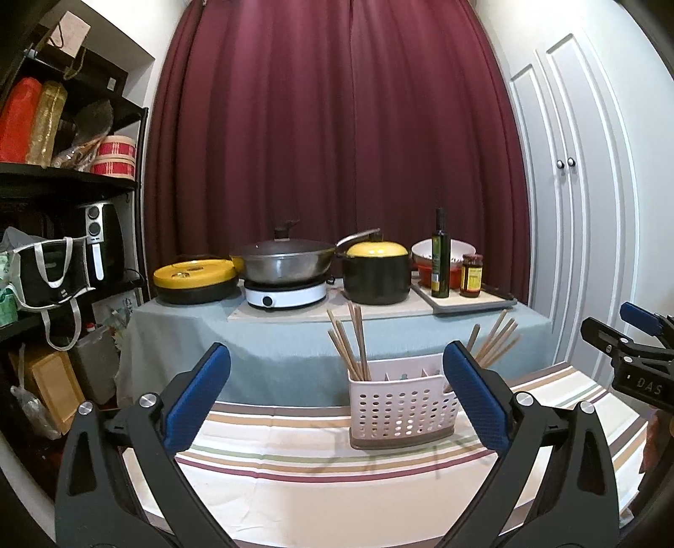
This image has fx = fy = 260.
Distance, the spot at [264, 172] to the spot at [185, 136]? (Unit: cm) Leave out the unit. 44.8
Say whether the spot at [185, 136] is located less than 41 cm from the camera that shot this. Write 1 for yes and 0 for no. 0
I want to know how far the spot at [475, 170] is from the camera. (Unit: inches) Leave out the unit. 39.5
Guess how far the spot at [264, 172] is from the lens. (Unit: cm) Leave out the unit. 105.9
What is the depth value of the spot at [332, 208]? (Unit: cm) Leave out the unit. 112.6
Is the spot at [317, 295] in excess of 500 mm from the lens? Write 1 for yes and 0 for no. 1
